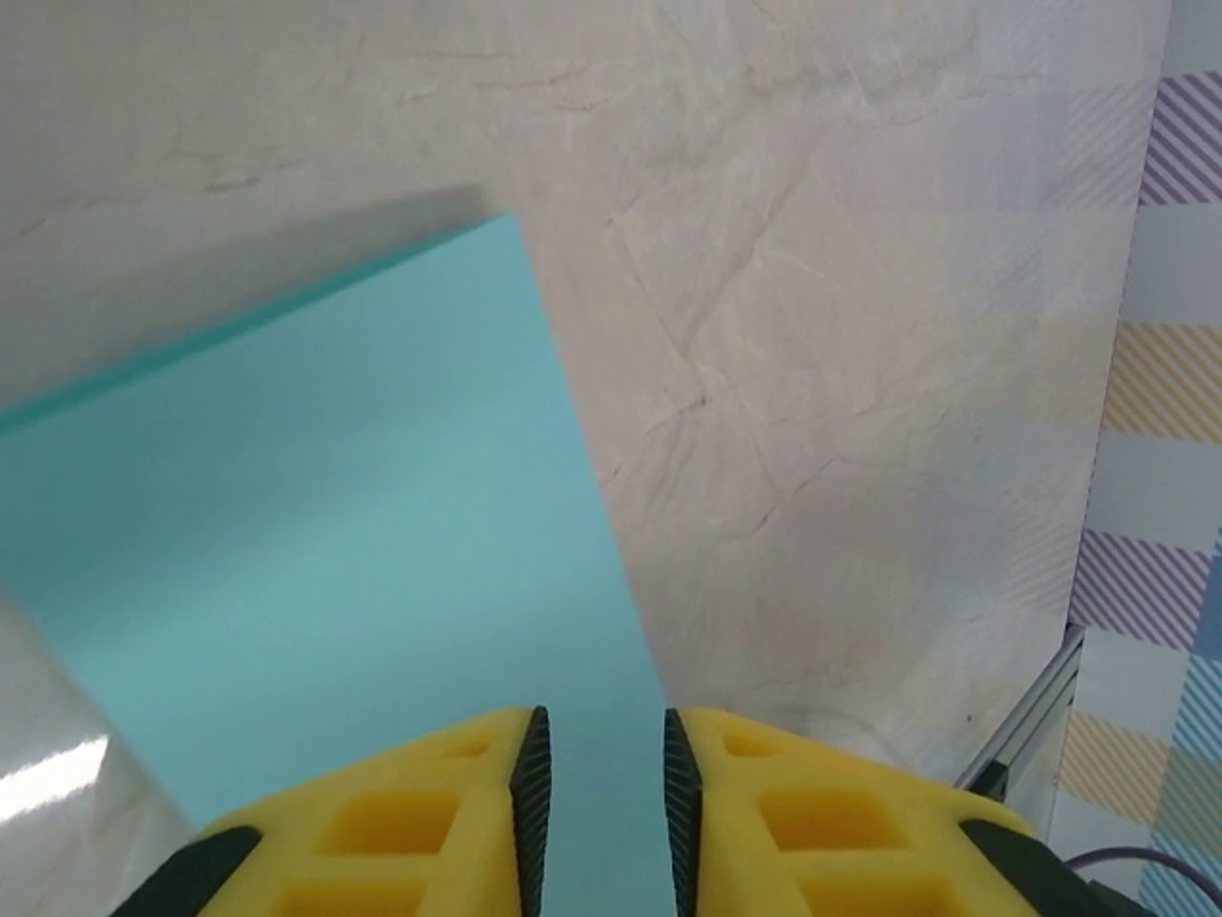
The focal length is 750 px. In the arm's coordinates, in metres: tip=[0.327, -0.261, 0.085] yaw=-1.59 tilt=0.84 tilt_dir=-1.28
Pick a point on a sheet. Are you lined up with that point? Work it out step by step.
Sheet: at (346, 537)
Where the gripper would land if lowered straight down: (372, 617)
Offset right in the image ~ -0.003 m
Offset up in the image ~ 0.016 m
Image right, in the arm's axes = (cos(yaw), sin(yaw)) = (cos(-1.59), sin(-1.59)) = (-0.019, -1.000)
Image up, in the arm's axes = (-sin(yaw), cos(yaw)) = (1.000, -0.019)
Move = offset right * image right + offset up * image up = -0.003 * (-0.019, -1.000) + 0.016 * (1.000, -0.019) = (0.016, 0.003) m
New position = tip + move = (0.327, -0.261) + (0.016, 0.003) = (0.343, -0.258) m
Length of the move = sqrt(0.016**2 + 0.003**2) = 0.016 m
Lined up (within 0.02 m)? 0.016 < 0.02, so yes
